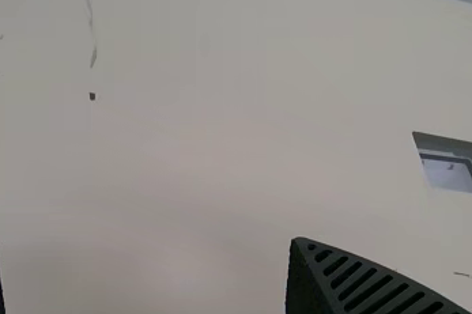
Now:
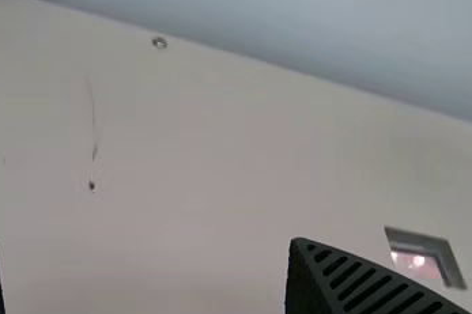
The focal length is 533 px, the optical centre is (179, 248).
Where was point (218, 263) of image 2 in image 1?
[230, 175]
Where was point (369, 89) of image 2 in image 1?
out of view
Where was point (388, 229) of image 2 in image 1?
[416, 133]
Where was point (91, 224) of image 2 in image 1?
[92, 138]
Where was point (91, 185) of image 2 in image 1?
[91, 96]
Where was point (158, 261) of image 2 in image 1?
[166, 175]
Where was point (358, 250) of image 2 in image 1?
[382, 158]
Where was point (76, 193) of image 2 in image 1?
[75, 105]
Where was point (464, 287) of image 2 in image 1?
out of view
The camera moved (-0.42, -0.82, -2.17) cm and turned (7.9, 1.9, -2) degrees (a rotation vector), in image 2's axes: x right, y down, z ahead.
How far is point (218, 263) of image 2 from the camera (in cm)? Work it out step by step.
Same point in image 1: (230, 175)
Lens distortion: small
Corrected for the turn = (230, 175) rotated by (-7.9, -1.9, 2) degrees = (213, 251)
Parallax in y = 251 - 263 = -12 px
Pixels from centre = 251 - 248 = 3 px
Depth = (focal length * move down - pixels from centre * move ahead) / parallax = (533 * (-0.82) - 3 * (-2.17)) / (-12) = (-437.06 - (-6.51)) / (-12) = -430.55 / (-12) = 35.9 cm
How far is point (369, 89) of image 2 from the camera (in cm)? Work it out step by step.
Same point in image 1: out of view, so can't triangulate
Depth by eye: about 60.0 cm
